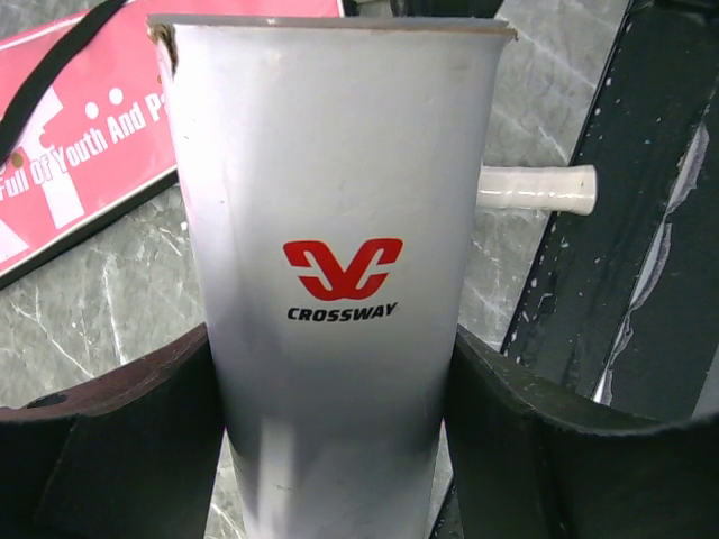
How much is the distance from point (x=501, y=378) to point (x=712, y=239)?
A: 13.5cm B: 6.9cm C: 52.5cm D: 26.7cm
D: 26.7cm
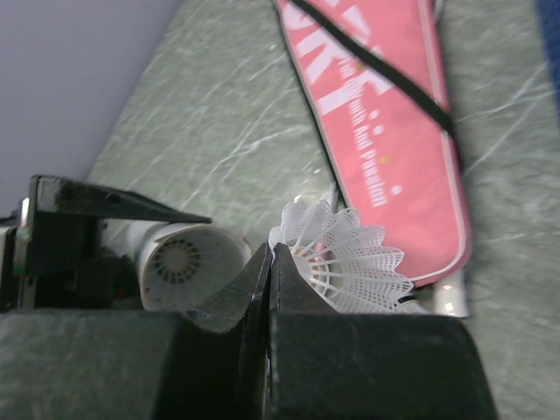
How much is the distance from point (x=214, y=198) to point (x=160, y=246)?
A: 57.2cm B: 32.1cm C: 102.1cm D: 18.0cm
B: 32.1cm
